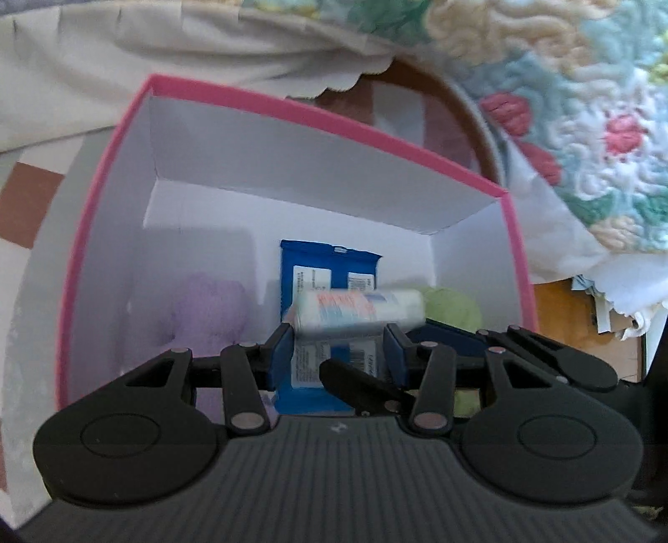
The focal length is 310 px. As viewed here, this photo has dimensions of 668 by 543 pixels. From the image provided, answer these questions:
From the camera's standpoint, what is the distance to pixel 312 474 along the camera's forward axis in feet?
0.15

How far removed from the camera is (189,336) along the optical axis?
0.541ft

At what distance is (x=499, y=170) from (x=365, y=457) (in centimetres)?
26.0

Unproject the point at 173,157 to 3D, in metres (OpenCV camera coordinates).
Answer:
(-0.116, -0.074, 0.191)

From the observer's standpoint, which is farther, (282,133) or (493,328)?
(493,328)

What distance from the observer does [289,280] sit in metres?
0.23

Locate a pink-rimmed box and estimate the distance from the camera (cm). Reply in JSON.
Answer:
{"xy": [334, 121], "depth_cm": 17.2}

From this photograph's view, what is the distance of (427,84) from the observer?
0.762ft

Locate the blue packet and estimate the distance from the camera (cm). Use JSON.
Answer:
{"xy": [317, 267], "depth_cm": 23.9}

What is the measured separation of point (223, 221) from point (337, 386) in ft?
0.52

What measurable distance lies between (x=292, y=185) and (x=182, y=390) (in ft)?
0.63

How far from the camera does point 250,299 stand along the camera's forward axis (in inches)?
8.69

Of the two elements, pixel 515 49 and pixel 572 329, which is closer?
pixel 515 49

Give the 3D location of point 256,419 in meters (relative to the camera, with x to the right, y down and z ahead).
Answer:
(-0.018, 0.035, 0.061)

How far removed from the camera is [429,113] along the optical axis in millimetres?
259

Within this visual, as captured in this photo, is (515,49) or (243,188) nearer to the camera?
(515,49)

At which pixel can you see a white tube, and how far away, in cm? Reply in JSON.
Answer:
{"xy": [359, 309], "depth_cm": 15.4}

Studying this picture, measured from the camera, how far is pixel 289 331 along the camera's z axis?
13.0 cm

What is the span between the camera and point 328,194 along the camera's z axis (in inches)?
9.83

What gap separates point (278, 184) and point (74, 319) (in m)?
0.18
